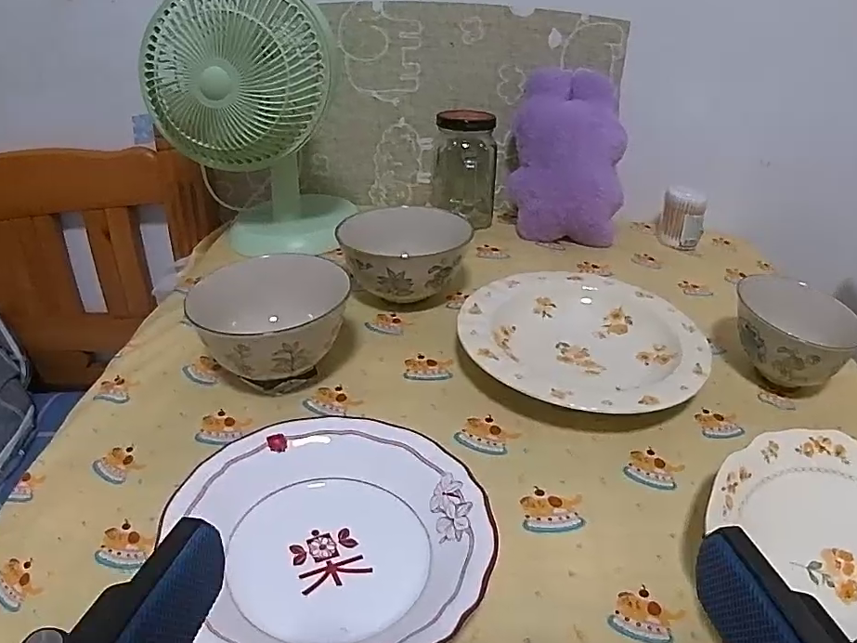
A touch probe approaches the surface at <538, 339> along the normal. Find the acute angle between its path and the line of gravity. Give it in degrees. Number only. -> 12
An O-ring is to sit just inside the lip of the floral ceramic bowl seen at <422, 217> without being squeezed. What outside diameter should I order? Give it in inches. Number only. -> 4
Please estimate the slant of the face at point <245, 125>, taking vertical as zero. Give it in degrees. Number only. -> 20
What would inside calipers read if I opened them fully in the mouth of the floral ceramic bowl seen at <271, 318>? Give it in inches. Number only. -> 5
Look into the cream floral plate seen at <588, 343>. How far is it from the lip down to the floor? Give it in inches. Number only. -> 1
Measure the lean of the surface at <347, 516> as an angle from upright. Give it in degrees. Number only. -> 86
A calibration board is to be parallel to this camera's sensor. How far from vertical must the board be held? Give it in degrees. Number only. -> 31
